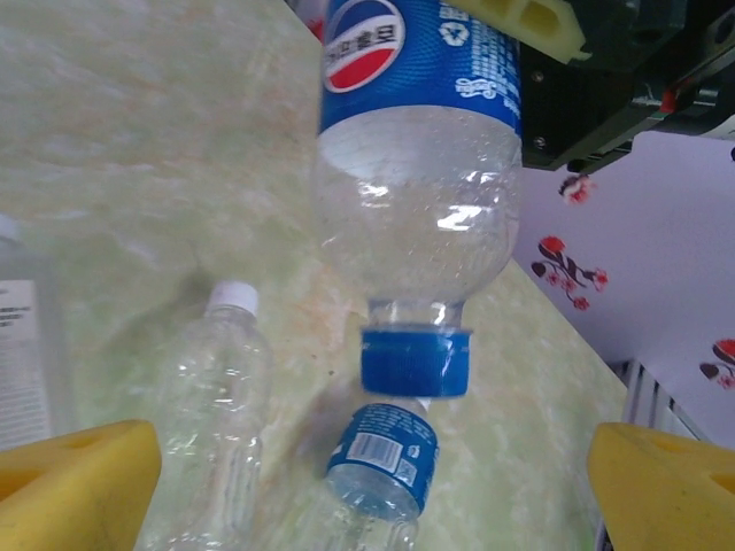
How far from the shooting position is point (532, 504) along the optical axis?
0.382m

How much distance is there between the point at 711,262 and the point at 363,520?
0.498m

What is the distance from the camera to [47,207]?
29.2cm

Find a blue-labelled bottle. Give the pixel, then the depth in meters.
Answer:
(379, 465), 0.256 meters

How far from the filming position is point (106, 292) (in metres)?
0.285

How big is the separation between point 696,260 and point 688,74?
519 millimetres

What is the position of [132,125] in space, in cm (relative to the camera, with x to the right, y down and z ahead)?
(-19.2, -12.2, 36.5)

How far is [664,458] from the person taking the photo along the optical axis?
7.1 centimetres

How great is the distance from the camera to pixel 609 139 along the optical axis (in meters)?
0.145

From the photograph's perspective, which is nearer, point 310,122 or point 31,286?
point 31,286

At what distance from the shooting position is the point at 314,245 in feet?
1.329

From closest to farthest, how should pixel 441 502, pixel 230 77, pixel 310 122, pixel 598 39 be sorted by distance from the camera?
pixel 598 39
pixel 441 502
pixel 230 77
pixel 310 122

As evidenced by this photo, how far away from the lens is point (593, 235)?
0.584m

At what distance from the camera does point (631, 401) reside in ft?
1.821

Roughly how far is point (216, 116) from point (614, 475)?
434 millimetres

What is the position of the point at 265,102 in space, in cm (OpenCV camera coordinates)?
(-10.8, -18.3, 47.6)

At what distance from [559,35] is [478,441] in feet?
1.139

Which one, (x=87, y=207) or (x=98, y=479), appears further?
(x=87, y=207)
